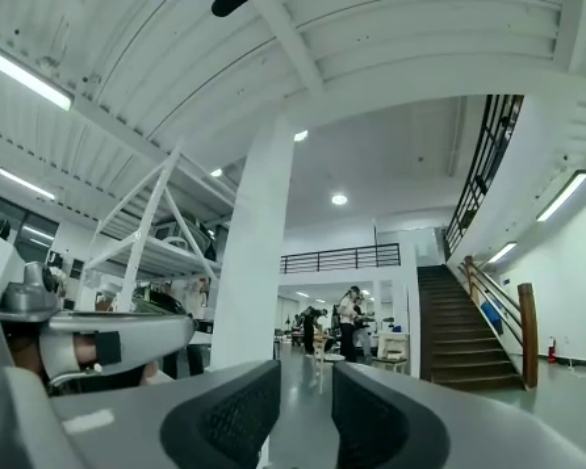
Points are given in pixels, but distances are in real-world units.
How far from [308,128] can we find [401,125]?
3858 millimetres

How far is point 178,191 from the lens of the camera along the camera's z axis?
1196mm

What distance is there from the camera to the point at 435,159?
462.1 cm

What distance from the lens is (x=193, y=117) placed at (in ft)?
5.817

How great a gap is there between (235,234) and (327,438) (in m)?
1.627

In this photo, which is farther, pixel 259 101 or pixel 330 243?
pixel 330 243

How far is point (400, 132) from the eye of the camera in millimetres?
4245

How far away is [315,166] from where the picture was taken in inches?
220.02

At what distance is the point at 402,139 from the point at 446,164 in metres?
1.625

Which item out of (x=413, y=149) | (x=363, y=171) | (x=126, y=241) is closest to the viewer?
(x=126, y=241)

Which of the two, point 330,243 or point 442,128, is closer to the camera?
point 442,128

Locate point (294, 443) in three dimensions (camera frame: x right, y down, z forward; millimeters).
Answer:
(-18, 1477, 962)

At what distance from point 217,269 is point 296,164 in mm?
5038

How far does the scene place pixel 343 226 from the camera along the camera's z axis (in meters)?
6.817

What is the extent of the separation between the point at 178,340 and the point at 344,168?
597.3cm

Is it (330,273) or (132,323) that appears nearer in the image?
(132,323)

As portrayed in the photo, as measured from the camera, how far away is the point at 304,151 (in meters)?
5.202

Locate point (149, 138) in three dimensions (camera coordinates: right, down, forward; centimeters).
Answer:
(-162.9, -113.3, 196.8)

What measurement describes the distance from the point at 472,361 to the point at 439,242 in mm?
4178

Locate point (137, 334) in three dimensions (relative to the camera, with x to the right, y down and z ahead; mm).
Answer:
(-95, 56, 94)

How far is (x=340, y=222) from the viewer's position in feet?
22.797

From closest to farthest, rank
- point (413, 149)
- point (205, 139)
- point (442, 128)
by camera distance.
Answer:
1. point (205, 139)
2. point (442, 128)
3. point (413, 149)

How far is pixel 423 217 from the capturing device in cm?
547.6
